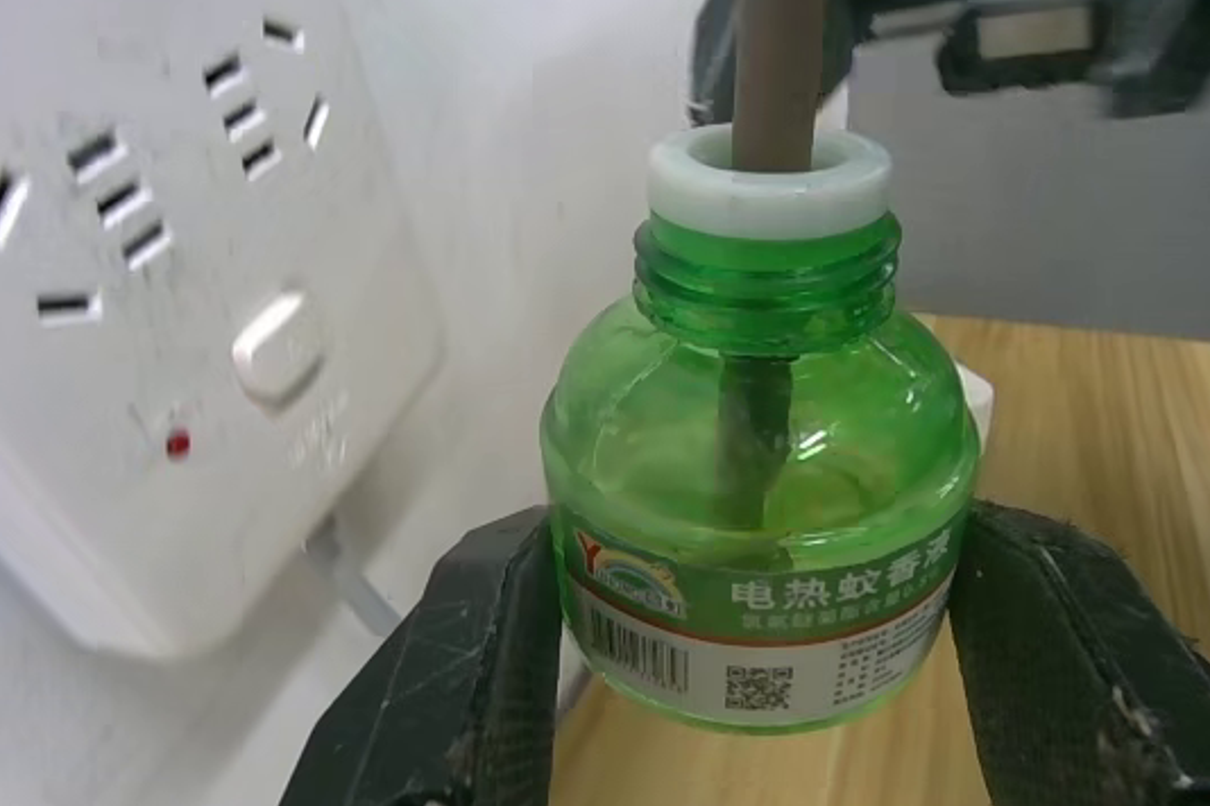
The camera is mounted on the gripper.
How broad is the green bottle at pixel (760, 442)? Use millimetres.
around 42 mm
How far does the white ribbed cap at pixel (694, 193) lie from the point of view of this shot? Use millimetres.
around 73 mm
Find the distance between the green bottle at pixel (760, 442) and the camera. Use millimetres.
around 77 mm
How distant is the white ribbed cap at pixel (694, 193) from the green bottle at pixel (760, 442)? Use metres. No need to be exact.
around 0.02 m
